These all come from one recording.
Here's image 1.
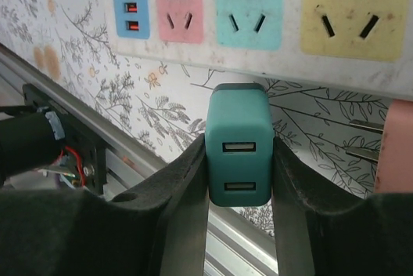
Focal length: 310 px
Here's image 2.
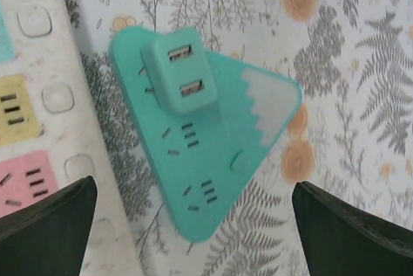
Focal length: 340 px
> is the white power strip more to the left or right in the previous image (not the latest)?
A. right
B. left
A
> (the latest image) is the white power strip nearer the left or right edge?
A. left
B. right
A
